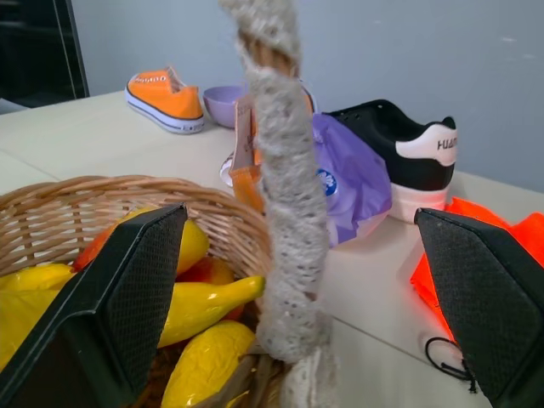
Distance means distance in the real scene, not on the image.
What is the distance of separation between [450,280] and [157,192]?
19.7 centimetres

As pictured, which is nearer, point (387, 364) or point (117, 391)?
point (117, 391)

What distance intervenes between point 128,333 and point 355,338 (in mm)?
221

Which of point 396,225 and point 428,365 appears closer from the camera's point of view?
point 428,365

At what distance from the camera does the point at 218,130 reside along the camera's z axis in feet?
2.035

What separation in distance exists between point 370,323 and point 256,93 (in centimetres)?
23.1

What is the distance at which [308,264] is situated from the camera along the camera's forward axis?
10.3 centimetres

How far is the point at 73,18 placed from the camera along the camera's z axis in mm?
1009

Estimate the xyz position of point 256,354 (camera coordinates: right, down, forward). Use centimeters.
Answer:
(-0.4, 5.4, 12.0)

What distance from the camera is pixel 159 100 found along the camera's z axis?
1.966 feet

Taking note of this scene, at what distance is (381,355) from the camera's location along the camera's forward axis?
9.36 inches

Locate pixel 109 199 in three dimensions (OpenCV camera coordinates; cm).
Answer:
(-11.0, -0.3, 23.1)

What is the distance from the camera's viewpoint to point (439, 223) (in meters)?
0.089

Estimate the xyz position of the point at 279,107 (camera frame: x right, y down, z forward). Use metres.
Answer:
(0.003, -0.024, 0.085)

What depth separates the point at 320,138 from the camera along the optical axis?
0.320m

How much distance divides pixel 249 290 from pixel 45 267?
0.421 feet

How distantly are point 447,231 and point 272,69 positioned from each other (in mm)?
60

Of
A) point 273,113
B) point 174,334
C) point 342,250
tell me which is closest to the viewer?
point 273,113

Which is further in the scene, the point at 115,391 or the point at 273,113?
the point at 273,113

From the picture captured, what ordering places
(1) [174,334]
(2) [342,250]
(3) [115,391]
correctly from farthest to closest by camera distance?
(2) [342,250]
(1) [174,334]
(3) [115,391]

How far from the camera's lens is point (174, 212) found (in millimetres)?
93

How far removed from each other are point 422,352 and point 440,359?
0.50 inches

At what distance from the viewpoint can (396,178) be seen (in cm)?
37.8
